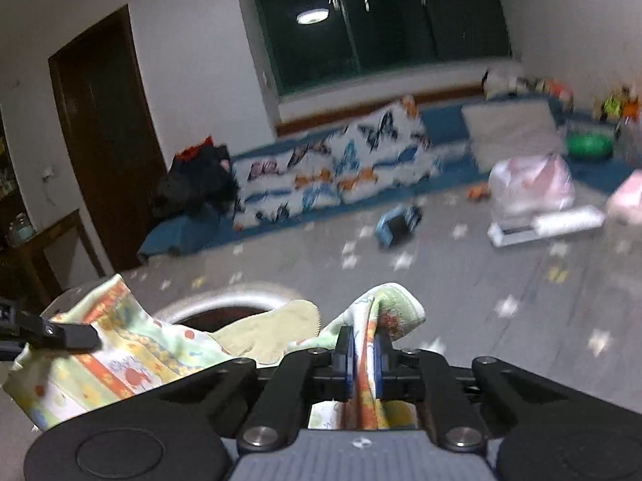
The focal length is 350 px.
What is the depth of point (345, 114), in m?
2.246
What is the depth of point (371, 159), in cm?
186.9
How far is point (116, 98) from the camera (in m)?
1.879
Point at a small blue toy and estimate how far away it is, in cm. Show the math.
Pixel: (397, 226)
Edge pixels: (390, 210), (407, 238)
Apparent size = sqrt((407 - 390)^2 + (238 - 210)^2) = 33 px
Actual size ≈ 4.4 cm
Distance = focal length * actual size / apparent size = 350 * 4.4 / 33 = 46.7 cm
